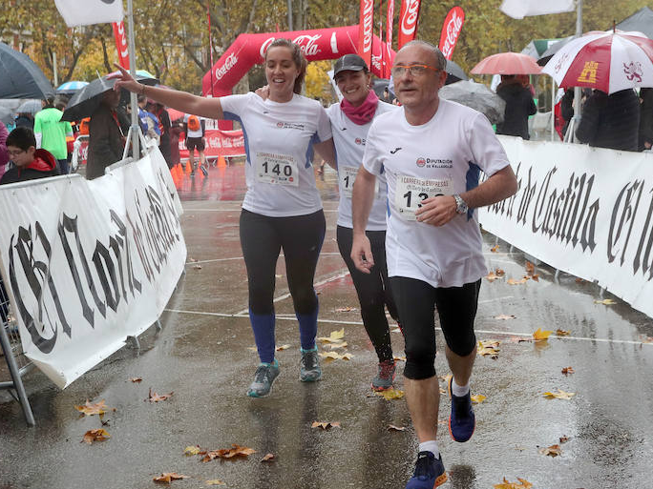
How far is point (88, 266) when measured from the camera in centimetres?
676

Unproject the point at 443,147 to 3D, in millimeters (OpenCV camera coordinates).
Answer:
(540, -450, 4594)

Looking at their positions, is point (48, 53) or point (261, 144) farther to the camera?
point (48, 53)

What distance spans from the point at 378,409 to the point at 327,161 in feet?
5.55

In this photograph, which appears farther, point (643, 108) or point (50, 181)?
point (643, 108)

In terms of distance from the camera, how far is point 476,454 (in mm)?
5012

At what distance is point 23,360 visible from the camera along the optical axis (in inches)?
273

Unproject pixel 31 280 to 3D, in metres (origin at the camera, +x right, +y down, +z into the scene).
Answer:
(-1.72, 0.21, 5.86)

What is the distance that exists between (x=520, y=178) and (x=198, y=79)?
59913mm

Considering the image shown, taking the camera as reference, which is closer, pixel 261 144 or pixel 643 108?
pixel 261 144

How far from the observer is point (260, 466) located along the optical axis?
4868mm

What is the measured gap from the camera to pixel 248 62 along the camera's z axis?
1044 inches

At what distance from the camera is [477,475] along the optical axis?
4.71 m

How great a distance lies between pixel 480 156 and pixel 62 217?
310 centimetres

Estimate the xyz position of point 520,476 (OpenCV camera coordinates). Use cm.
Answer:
(91, 109, 467)

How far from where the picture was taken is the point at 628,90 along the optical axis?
10385mm

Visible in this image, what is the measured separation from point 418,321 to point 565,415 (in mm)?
1445

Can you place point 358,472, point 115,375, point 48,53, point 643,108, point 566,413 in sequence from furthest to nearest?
point 48,53 → point 643,108 → point 115,375 → point 566,413 → point 358,472

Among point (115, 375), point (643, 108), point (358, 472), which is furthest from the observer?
point (643, 108)

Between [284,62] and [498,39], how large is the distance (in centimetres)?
4623

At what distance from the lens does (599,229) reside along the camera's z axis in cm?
920

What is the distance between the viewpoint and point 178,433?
5438 millimetres

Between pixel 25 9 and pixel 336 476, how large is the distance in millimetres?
37789
